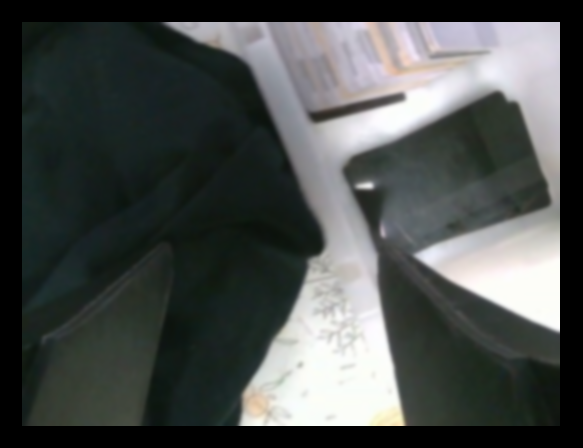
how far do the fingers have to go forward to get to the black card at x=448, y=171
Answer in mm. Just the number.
79
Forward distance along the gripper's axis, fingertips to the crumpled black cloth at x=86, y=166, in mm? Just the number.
39
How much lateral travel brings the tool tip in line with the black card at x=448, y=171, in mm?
right 84
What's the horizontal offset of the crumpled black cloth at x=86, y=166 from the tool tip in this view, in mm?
left 70
